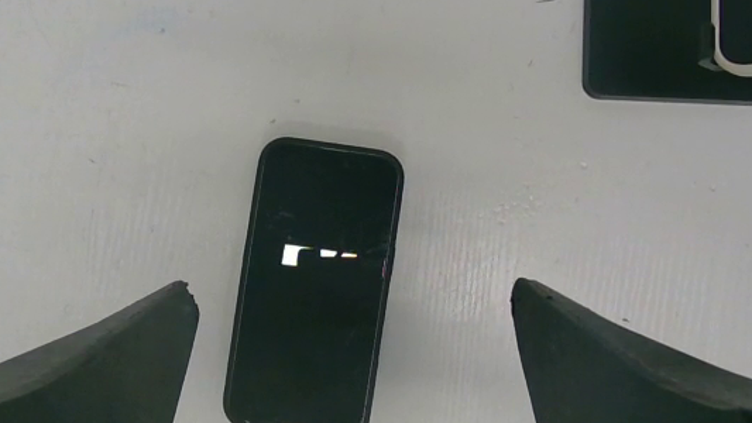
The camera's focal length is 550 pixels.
Query: to reach the black phone at x=326, y=199 do the jaws go right?
Result: No.
Query: Forward gap along the approach axis between gripper tips and the black phone at x=326, y=199 (centimetres)? A rough figure will do. Number only.
Result: 11
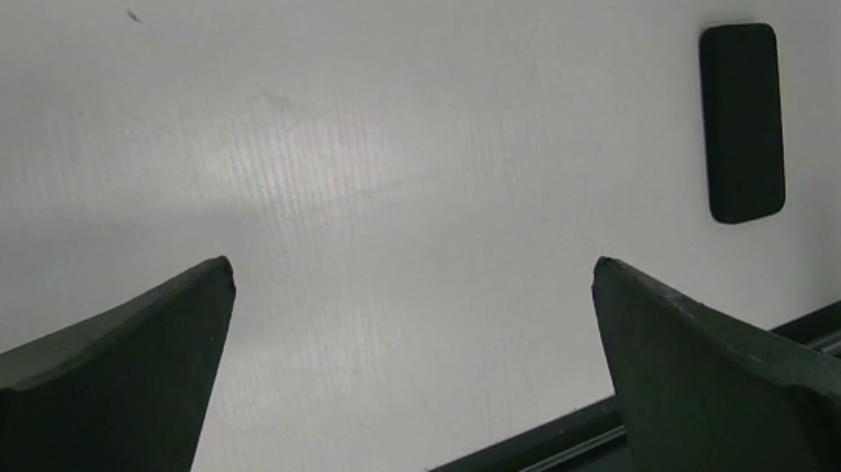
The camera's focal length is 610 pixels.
Query: to reach the black phone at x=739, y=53 do the jaws go right?
Result: Yes.
Query: Forward gap along the approach axis between gripper tips and the black phone (centimetres)? A rough figure will do. Number only.
Result: 29
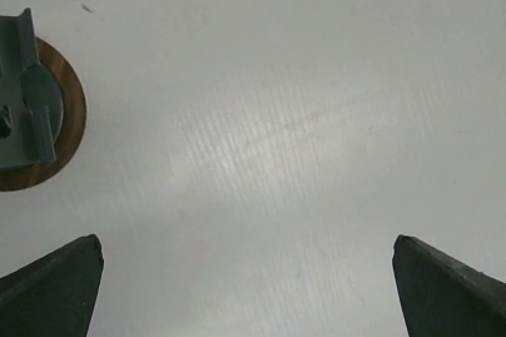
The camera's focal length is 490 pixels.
Query: to reach the wooden disc do the jaws go right?
Result: No.
Query: Forward gap along the approach axis between gripper tips and the wooden disc (centimetres)? A rough figure will do. Number only.
Result: 10
